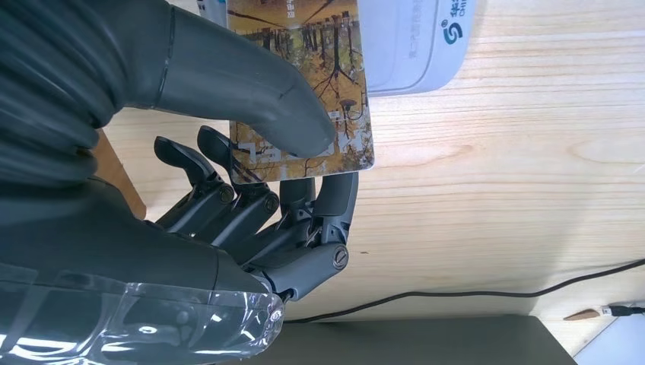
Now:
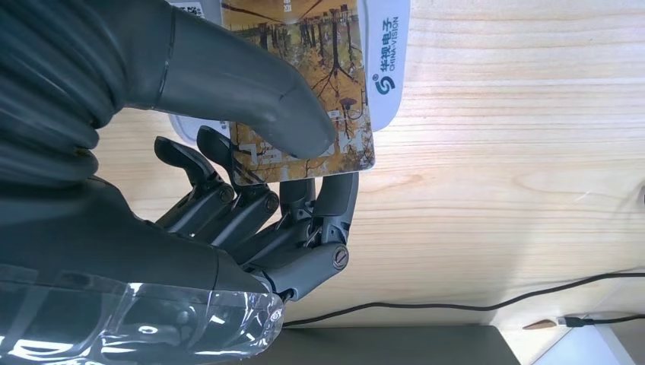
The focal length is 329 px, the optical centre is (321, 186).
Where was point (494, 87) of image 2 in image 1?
[558, 43]
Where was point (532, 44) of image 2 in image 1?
out of view
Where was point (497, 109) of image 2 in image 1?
[558, 68]
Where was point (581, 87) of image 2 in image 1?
out of view
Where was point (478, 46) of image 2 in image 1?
out of view
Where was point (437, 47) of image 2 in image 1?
out of view
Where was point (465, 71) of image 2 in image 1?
[528, 24]
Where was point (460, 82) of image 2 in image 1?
[521, 37]
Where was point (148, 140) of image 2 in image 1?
hidden
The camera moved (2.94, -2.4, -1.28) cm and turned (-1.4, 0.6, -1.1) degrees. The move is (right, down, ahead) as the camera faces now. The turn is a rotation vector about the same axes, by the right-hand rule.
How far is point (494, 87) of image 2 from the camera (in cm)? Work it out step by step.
In image 1: (558, 43)
Lens distortion: small
Corrected for the turn = (558, 43) rotated by (1.4, -0.6, 1.1) degrees = (558, 39)
Shift in x = 558 - 494 = 64 px
Pixels from centre = 558 - 321 = 237 px
Depth = (focal length * move right - pixels from centre * move ahead) / shift = (329 * 2.94 - 237 * (-1.28)) / 64 = (967.26 - (-303.36)) / 64 = 1270.62 / 64 = 19.9 cm
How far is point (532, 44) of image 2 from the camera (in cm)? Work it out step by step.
In image 1: out of view, so can't triangulate
Depth by eye: about 17.8 cm
